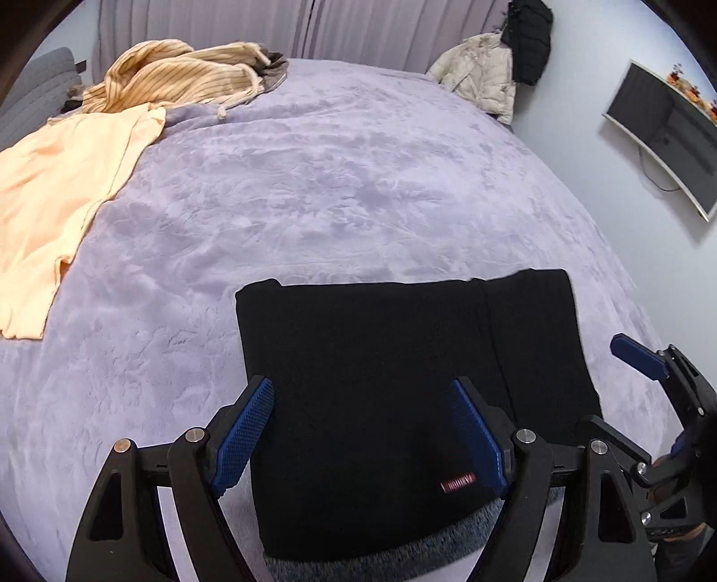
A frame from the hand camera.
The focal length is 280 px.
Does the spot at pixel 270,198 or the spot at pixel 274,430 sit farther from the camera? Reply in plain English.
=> The spot at pixel 270,198, I'd say.
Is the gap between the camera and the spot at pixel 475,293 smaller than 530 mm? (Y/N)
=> Y
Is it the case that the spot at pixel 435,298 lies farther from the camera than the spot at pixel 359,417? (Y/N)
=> Y
